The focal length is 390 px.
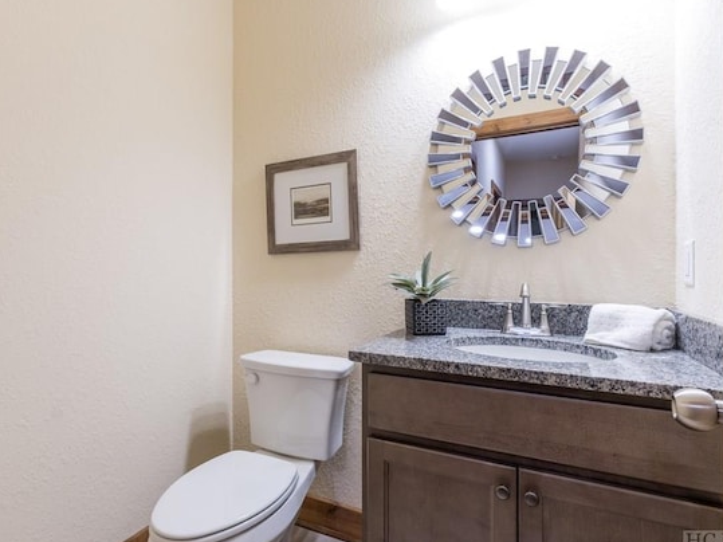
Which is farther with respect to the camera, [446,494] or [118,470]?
[118,470]

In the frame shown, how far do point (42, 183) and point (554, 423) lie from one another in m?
1.50

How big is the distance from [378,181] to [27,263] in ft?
3.88

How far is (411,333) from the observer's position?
1287 mm

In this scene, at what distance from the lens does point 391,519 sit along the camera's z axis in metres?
1.03

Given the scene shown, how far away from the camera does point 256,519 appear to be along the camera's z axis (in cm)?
102

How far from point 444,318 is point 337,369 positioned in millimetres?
419

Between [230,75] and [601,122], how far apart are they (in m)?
1.57

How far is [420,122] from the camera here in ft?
4.85

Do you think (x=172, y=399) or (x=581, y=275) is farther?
(x=172, y=399)

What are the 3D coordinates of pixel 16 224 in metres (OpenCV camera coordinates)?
(-0.97, -0.13, 1.04)

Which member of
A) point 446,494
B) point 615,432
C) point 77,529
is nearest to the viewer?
point 615,432

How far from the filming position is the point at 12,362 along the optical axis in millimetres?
1038

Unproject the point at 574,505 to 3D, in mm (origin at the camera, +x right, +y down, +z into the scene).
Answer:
(447, 492, 846)

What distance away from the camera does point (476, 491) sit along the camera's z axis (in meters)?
0.94

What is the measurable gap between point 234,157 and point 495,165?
1.18 metres

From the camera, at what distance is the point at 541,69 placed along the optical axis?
51.2 inches

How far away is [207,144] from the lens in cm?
170

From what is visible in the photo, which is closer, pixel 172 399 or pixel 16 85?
pixel 16 85

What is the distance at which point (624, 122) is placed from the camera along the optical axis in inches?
48.1

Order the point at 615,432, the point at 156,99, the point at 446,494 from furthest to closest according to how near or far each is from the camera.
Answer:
the point at 156,99 → the point at 446,494 → the point at 615,432

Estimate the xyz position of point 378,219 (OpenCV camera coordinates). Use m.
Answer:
(0.07, -0.21, 1.55)

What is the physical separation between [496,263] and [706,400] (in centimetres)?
91
